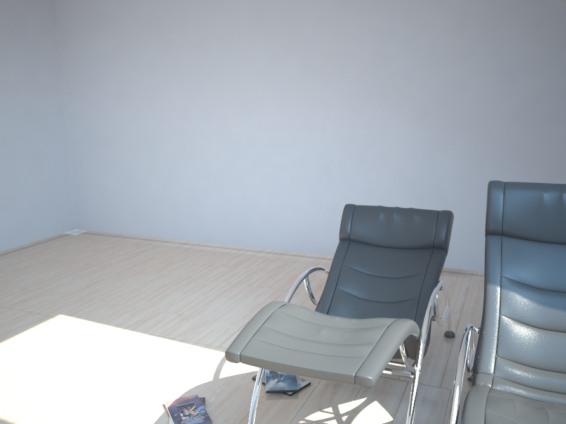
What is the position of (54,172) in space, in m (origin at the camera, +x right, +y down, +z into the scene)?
(-2.79, -0.49, 6.87)

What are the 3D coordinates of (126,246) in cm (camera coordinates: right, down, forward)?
(-183, 40, 657)

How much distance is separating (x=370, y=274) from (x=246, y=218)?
2836 millimetres

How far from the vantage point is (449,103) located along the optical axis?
5205mm

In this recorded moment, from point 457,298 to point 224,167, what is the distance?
9.39 feet

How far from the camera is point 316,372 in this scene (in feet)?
7.07

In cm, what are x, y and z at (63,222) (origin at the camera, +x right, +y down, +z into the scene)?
(-275, 13, 707)

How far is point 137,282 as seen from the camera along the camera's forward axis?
17.4ft

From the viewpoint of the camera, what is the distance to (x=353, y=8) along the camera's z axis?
5377 millimetres

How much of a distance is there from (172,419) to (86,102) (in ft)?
16.0

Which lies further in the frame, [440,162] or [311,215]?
[311,215]

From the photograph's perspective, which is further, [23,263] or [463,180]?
[23,263]

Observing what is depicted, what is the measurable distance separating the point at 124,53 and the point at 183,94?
902 mm

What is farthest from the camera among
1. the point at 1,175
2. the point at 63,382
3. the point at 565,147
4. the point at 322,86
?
the point at 1,175

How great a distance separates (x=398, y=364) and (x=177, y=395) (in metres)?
1.32

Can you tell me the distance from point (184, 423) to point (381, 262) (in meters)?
1.57

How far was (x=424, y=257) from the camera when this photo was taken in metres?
3.60

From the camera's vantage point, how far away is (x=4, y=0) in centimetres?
605

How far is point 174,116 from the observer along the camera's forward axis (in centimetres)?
637

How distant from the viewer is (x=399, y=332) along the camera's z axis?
2.40 metres

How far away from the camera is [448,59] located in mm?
5135

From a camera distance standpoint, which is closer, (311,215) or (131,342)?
(131,342)

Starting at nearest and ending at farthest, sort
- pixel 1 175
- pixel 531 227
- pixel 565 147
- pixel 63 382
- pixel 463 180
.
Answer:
pixel 531 227 < pixel 63 382 < pixel 565 147 < pixel 463 180 < pixel 1 175
